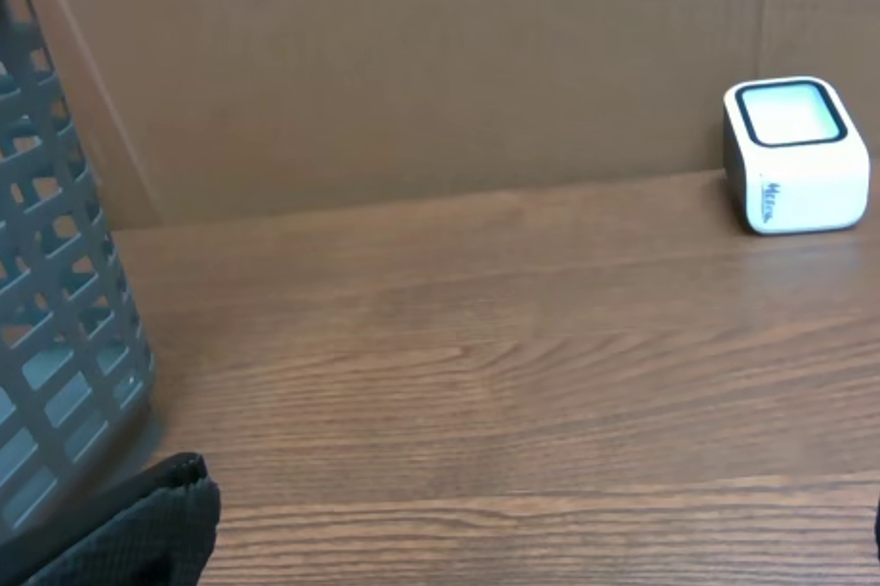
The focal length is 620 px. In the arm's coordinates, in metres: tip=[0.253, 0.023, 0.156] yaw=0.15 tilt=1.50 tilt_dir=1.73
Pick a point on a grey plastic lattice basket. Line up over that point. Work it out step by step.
Grey plastic lattice basket: pixel (27, 346)
Spot straight below the gripper: below the image
Gap right in the image ≈ -0.225 m
Gap up in the image ≈ 0.151 m
Image right, in the arm's axes = (cos(yaw), sin(yaw)) = (cos(0.15), sin(0.15)) = (0.989, 0.149)
Image up, in the arm's axes = (-sin(yaw), cos(yaw)) = (-0.149, 0.989)
Move = gap right * image right + gap up * image up = -0.225 * (0.989, 0.149) + 0.151 * (-0.149, 0.989) = (-0.245, 0.116) m
Goal = tip + move = (0.253, 0.023) + (-0.245, 0.116) = (0.008, 0.139) m
Length of the move = sqrt((-0.245)^2 + 0.116^2) = 0.271 m
Lined up already (within 0.02 m)? 0.271 >= 0.02, so no
